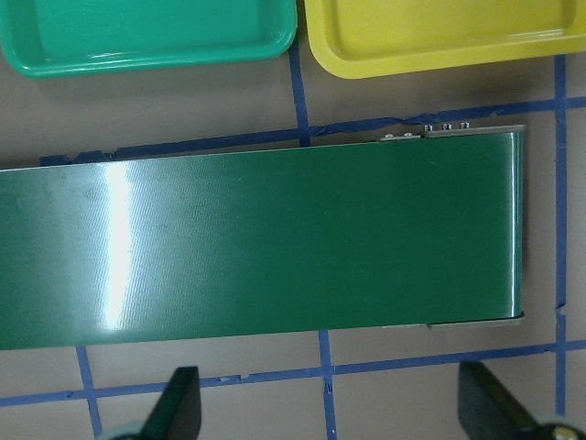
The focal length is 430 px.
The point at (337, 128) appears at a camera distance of 39.0 cm.
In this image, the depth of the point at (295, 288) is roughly 34.2 cm.
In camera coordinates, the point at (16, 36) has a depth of 35.7 cm.
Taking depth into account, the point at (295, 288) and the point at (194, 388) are 20.6 cm apart.
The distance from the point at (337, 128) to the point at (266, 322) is 18.3 cm.
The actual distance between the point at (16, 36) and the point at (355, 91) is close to 29.4 cm.
